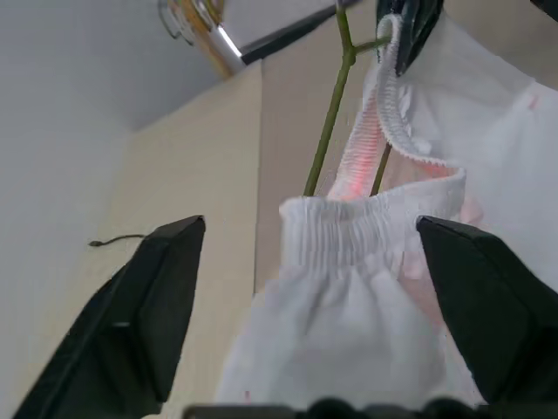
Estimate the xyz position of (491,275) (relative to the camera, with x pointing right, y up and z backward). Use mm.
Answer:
(44, -14, -71)

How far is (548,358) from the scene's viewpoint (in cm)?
6.1

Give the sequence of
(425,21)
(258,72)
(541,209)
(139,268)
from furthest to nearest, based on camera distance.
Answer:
1. (258,72)
2. (541,209)
3. (425,21)
4. (139,268)

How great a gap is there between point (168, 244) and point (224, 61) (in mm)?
761

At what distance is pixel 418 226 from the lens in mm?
107

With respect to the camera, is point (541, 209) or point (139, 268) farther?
point (541, 209)

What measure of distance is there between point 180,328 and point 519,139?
32.5cm

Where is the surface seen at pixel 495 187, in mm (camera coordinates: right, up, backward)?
(182, 19, -286)

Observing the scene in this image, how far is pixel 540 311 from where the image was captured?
2.41 inches

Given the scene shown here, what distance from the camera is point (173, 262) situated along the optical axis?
76mm

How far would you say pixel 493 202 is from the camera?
11.04 inches

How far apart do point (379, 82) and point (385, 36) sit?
2.5cm

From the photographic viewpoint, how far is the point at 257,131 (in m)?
0.564

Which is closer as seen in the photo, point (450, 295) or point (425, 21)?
point (450, 295)

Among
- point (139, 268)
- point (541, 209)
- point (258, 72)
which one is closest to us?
point (139, 268)

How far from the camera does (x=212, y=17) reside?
2.162 ft

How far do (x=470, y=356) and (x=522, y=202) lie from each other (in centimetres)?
24.6

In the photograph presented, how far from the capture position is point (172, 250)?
7.6 centimetres

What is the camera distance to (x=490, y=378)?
72mm

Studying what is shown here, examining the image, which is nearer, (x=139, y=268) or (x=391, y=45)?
(x=139, y=268)

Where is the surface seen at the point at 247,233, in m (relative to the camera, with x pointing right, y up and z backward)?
(-0.040, -0.029, -0.434)

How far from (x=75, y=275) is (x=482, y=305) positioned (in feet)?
2.194

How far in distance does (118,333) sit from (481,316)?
2.90 inches
